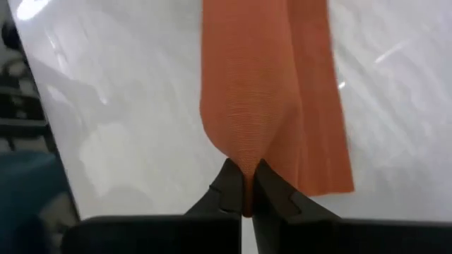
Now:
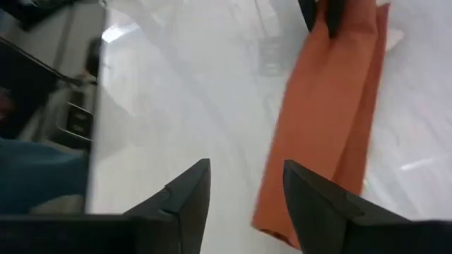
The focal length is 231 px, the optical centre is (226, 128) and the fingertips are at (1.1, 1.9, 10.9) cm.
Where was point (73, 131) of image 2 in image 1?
[17, 119]
